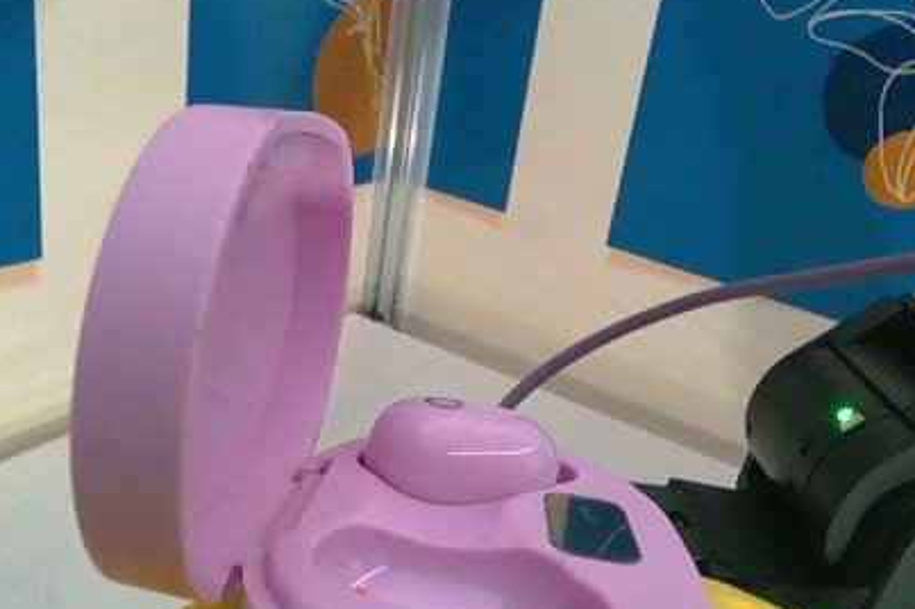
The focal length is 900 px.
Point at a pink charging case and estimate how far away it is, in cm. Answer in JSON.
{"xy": [473, 560], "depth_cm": 8.1}
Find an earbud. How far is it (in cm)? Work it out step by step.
Location: (443, 448)
Endpoints: (368, 436), (558, 472)
Span in pixels = √((558 − 368)² + (472 − 436)²) = 193 px
Real span ≈ 2.0 cm
Distance from the camera = focal length × real span / span in pixels = 900 × 2.0 / 193 = 9.3 cm
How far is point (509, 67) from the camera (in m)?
0.85
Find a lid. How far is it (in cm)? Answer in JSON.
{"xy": [205, 196], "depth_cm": 7.1}
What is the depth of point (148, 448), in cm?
7.0
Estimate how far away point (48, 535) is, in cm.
55.1
